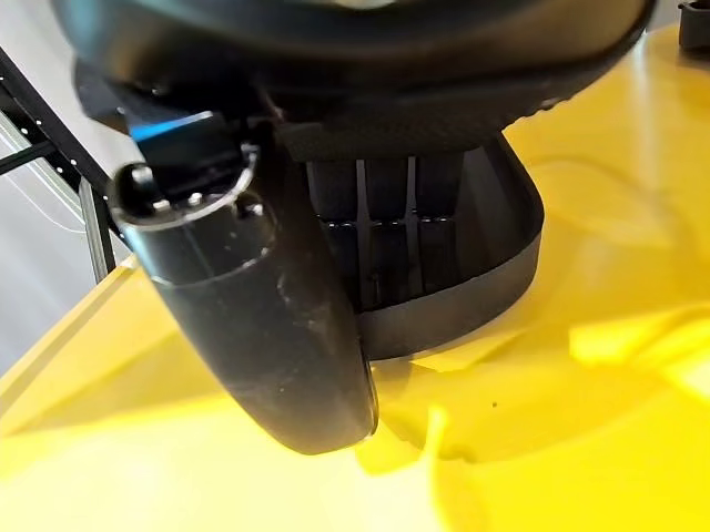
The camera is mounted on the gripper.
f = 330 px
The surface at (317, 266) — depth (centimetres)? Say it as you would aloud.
Six centimetres.
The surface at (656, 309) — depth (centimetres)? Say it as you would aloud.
Twelve centimetres.
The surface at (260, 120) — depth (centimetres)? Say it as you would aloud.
Six centimetres.
